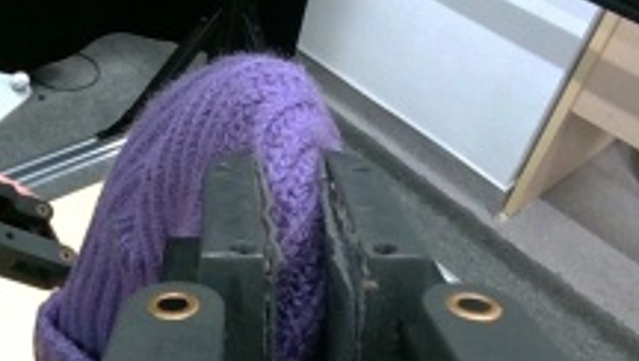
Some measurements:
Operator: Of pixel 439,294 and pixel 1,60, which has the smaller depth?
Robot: Pixel 439,294.
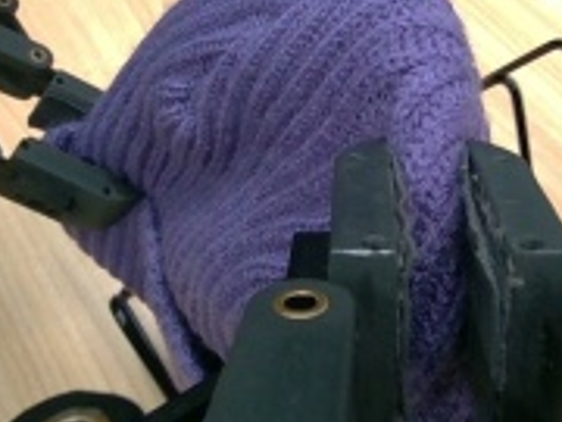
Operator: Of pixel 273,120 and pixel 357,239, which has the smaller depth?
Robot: Pixel 357,239.
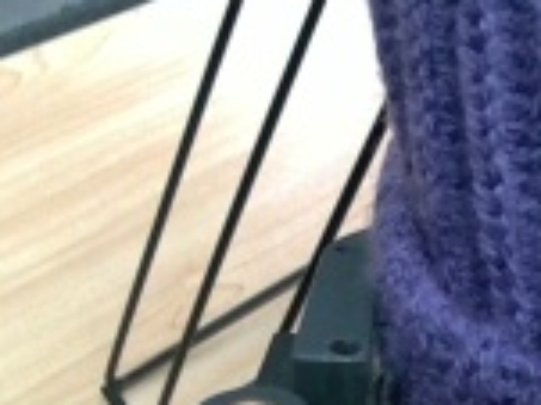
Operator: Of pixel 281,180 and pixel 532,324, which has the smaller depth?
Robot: Pixel 532,324.
